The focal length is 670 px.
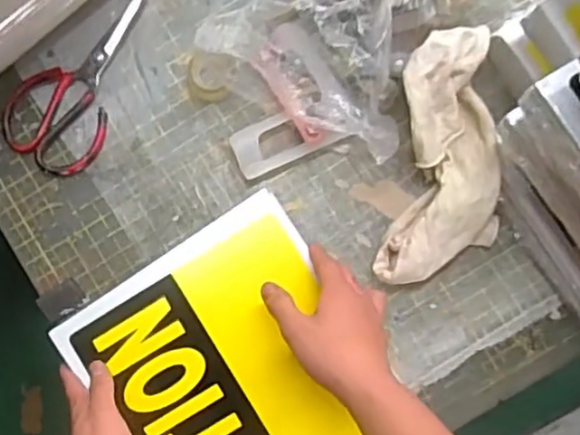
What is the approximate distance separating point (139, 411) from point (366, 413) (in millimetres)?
223

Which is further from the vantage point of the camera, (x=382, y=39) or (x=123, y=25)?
(x=123, y=25)

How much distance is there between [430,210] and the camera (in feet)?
2.137

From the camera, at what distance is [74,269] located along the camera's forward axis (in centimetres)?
66.1

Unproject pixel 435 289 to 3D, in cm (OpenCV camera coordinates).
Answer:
(13.8, 7.4, 68.5)

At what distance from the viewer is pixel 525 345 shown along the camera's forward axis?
2.232 feet

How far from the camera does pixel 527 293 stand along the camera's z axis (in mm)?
693

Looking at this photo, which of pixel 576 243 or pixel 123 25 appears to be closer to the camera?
pixel 576 243

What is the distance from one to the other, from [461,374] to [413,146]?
0.223 m

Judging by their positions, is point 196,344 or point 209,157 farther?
point 209,157

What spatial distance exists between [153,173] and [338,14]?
0.745 feet

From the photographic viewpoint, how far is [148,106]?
70.6 centimetres

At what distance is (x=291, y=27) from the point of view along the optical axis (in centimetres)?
71.2

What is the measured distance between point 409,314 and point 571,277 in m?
0.146

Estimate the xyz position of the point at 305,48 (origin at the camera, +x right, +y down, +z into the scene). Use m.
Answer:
(0.010, -0.162, 0.704)

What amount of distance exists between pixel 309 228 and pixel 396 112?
0.442 ft

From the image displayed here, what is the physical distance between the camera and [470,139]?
68.8 cm

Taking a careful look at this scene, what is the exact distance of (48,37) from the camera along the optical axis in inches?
27.78

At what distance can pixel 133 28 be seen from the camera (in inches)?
28.35

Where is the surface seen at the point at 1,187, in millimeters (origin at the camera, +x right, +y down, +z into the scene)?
(-300, -32, 674)

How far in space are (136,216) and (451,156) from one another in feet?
1.014
